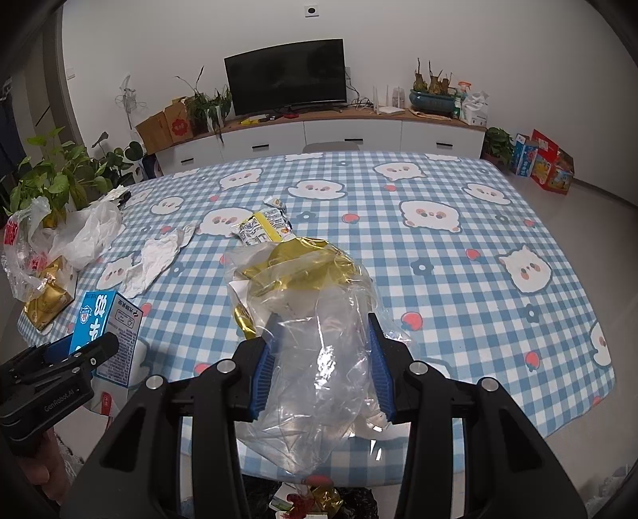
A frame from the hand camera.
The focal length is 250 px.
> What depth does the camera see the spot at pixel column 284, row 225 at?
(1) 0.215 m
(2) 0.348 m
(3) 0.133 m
2
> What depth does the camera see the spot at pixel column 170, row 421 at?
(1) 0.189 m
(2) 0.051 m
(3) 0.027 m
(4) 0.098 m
2
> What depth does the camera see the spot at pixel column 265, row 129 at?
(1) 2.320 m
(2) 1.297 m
2
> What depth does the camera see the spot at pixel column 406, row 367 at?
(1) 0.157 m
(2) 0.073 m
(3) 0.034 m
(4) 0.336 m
2
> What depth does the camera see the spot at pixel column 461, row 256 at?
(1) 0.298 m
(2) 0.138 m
1
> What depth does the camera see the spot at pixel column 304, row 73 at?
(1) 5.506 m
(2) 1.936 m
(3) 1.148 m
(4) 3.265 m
3
